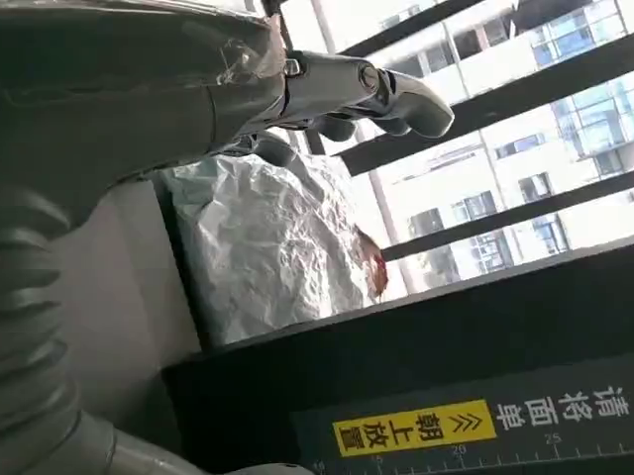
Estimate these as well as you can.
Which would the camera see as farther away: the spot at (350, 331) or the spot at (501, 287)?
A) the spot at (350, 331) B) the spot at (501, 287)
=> A
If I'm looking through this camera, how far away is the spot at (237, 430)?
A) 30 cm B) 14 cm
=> A
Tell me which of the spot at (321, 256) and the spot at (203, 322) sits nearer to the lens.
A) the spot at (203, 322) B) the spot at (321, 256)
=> A
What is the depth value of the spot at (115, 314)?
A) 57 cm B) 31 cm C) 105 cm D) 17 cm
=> B
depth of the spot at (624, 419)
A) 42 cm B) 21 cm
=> B
